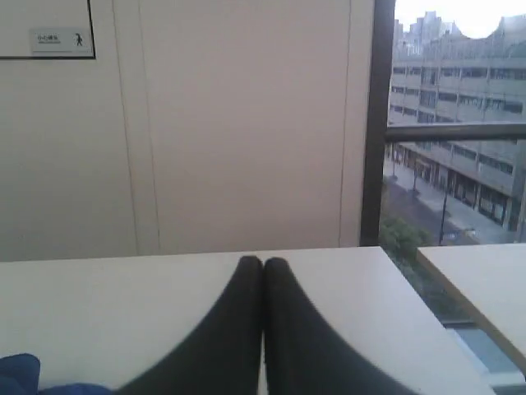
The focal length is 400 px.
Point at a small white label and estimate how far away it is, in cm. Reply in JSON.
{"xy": [50, 41], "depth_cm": 78.7}
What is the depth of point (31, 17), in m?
0.77
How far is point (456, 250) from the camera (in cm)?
77.5
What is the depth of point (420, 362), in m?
0.47
